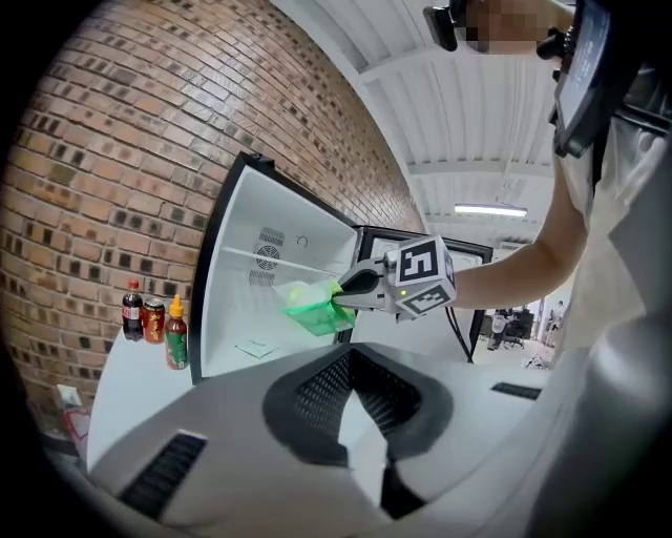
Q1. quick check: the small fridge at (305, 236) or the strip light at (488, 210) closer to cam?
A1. The small fridge is nearer.

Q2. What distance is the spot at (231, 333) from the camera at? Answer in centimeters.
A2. Looks like 40.3 cm.

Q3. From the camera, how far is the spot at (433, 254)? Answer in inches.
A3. That's 7.0 in.

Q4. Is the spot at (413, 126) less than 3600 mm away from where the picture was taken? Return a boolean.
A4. True

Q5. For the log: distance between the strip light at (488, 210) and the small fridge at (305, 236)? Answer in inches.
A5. 107.7 in or so.

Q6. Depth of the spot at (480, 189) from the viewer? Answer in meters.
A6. Estimated at 2.013 m.

